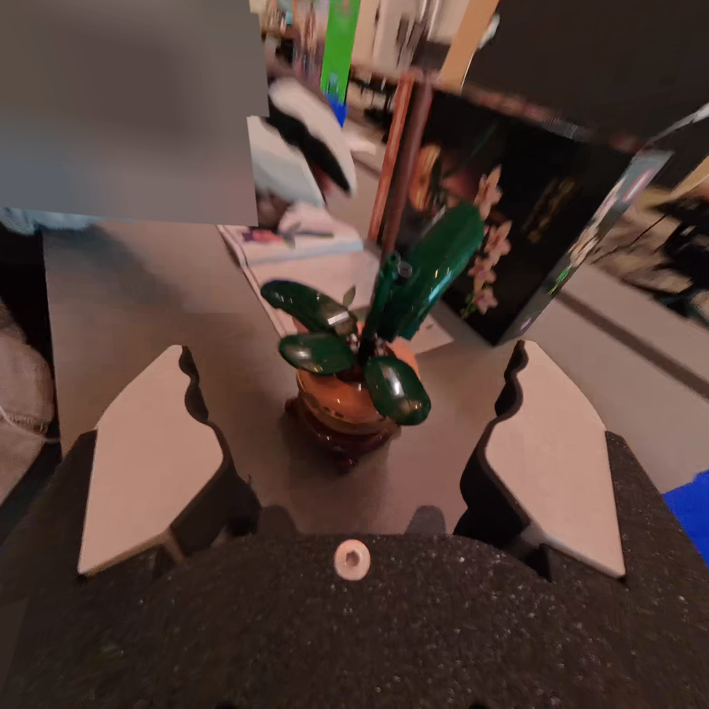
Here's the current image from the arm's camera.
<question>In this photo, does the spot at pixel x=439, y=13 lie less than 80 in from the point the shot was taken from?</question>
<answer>no</answer>
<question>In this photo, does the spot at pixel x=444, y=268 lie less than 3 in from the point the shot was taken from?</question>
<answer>no</answer>
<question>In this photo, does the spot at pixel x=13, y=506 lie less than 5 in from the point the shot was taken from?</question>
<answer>no</answer>
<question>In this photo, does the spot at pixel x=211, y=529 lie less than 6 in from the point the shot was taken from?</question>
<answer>yes</answer>
